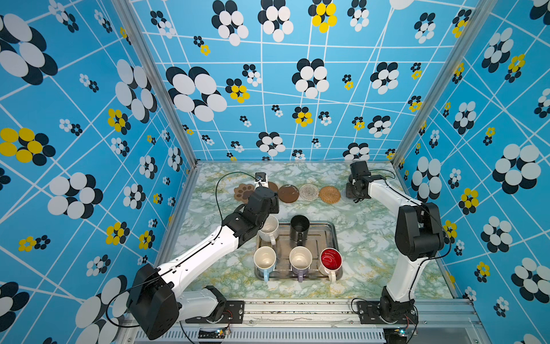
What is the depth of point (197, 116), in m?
1.046
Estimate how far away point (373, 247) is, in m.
0.908
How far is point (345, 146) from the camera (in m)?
1.194
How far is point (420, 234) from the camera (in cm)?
51.7
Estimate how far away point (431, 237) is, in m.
0.522
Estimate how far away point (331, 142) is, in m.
1.172
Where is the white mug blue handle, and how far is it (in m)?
(265, 258), 0.861 m
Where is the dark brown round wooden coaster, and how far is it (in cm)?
(272, 186), 111.3 cm
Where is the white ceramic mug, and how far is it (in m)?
(271, 228), 0.950 m
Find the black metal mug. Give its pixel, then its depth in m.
(300, 224), 0.918 m
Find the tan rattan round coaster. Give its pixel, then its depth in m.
(329, 194), 1.080 m
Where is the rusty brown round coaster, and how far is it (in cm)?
(288, 193), 108.9 cm
